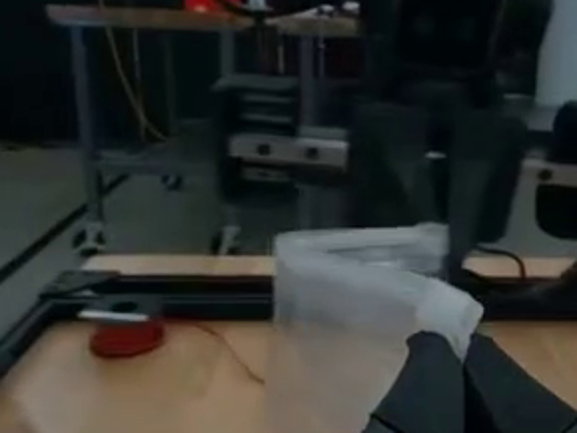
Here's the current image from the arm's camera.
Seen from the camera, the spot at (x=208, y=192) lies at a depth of 367.4 centimeters.
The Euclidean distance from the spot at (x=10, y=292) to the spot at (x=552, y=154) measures 259.7 centimeters.
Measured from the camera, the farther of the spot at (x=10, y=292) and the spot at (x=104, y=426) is the spot at (x=10, y=292).
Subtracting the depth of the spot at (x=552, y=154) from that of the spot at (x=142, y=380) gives 28.0 centimeters.
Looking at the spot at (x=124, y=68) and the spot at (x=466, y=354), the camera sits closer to the spot at (x=466, y=354).
